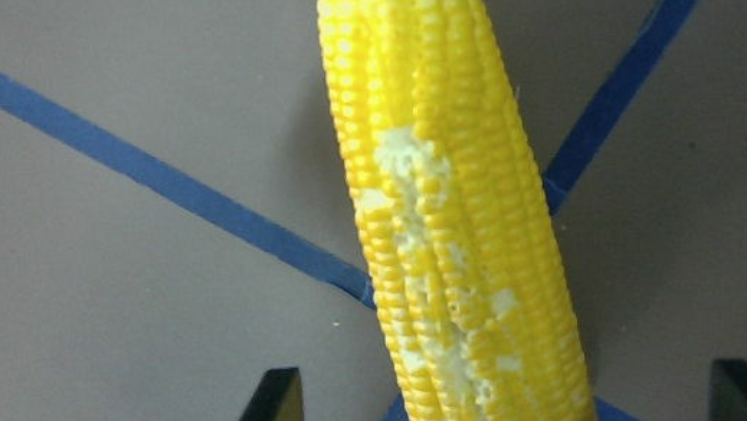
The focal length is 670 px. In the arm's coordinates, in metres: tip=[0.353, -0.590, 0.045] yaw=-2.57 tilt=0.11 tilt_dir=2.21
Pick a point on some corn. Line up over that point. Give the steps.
Corn: at (471, 296)
Spot straight below the gripper: (498, 369)
Offset right in the picture: about -0.006 m
Offset up in the picture: about 0.020 m
Picture right, in the arm's axes = (cos(yaw), sin(yaw)) = (cos(-2.57), sin(-2.57)) = (-0.841, -0.541)
Picture up, in the arm's axes = (-sin(yaw), cos(yaw)) = (0.541, -0.841)
Move = offset right * picture right + offset up * picture up = -0.006 * (-0.841, -0.541) + 0.020 * (0.541, -0.841) = (0.016, -0.014) m
Target = tip + move = (0.353, -0.590) + (0.016, -0.014) = (0.369, -0.604) m
Length of the move = sqrt(0.016^2 + (-0.014)^2) = 0.021 m
Lined up already (within 0.02 m)? 0.021 >= 0.02, so no
